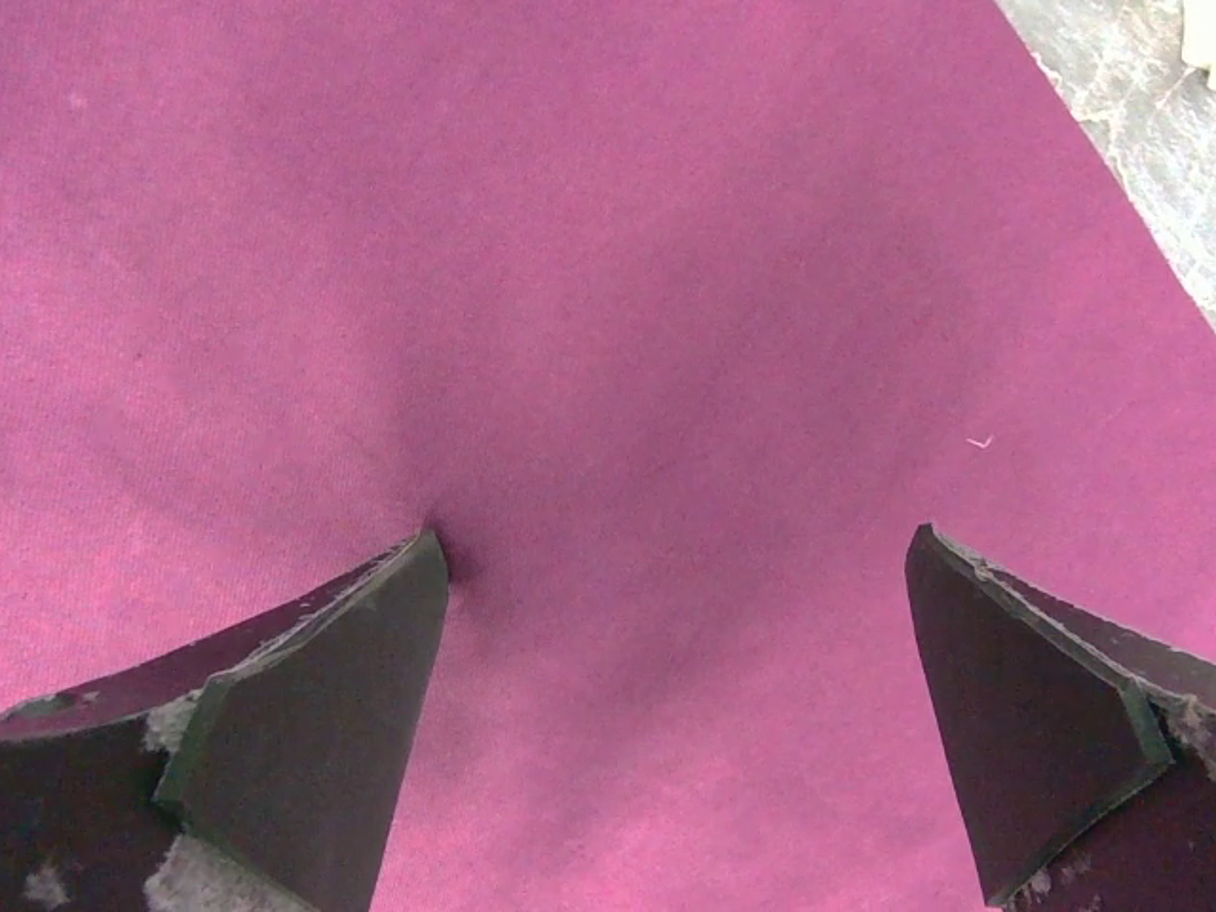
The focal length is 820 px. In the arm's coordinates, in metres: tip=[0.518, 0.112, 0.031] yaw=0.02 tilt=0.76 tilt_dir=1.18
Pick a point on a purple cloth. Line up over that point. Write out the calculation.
Purple cloth: at (662, 289)
Where the gripper would land: (647, 527)
Error right in the picture ≈ 0.004 m
Error up in the picture ≈ 0.046 m
Picture right, in the arm's axes = (cos(yaw), sin(yaw)) = (cos(0.02), sin(0.02)) = (1.000, 0.020)
Picture up, in the arm's axes = (-sin(yaw), cos(yaw)) = (-0.020, 1.000)
Move = error right * picture right + error up * picture up = 0.004 * (1.000, 0.020) + 0.046 * (-0.020, 1.000) = (0.003, 0.046) m
New position = tip + move = (0.518, 0.112) + (0.003, 0.046) = (0.521, 0.158) m
Length of the move = sqrt(0.003^2 + 0.046^2) = 0.046 m
Lined up before the move (within 0.02 m)? 0.046 >= 0.02, so no
